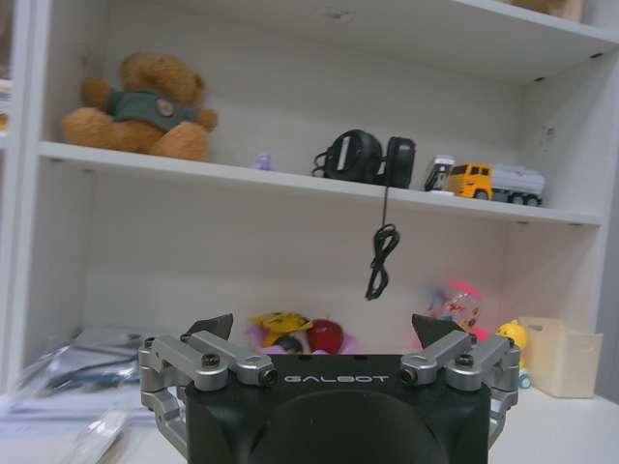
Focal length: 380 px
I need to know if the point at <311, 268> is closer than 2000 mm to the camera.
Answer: Yes.
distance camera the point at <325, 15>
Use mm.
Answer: Roughly 714 mm.
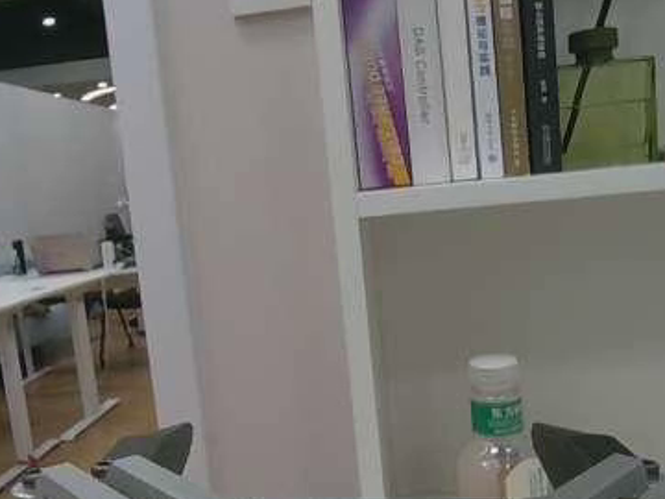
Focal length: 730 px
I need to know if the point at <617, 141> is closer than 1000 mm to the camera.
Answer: Yes.
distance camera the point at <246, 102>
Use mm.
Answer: Roughly 785 mm.
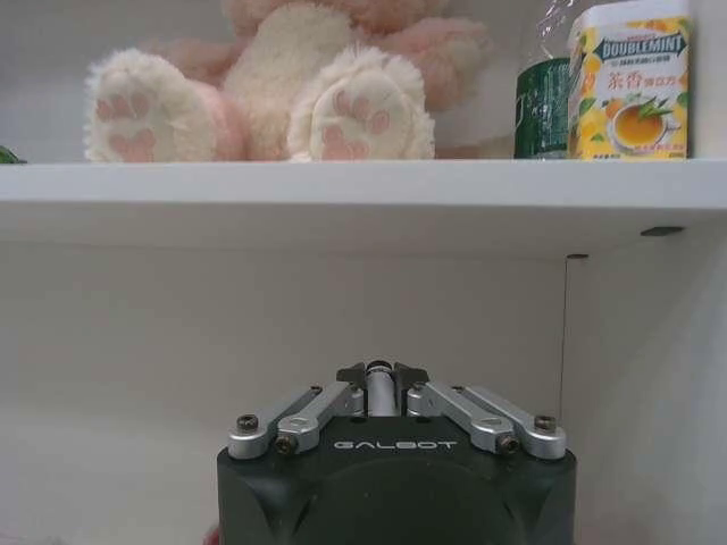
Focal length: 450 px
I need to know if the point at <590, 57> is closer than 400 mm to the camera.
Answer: Yes.
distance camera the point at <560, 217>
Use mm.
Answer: Roughly 183 mm.
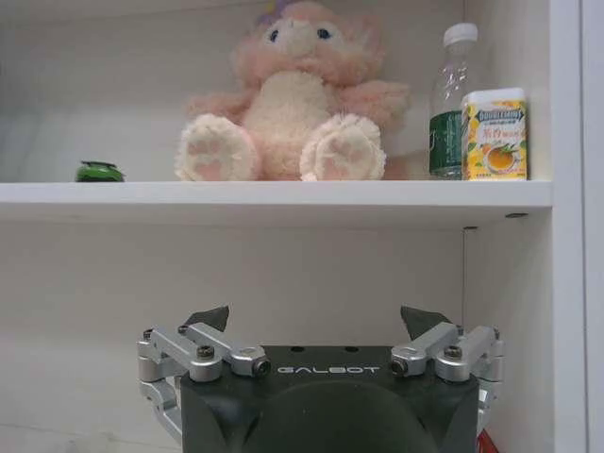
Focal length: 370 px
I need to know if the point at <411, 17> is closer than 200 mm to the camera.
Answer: No.
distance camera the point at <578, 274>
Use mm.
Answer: Roughly 242 mm.
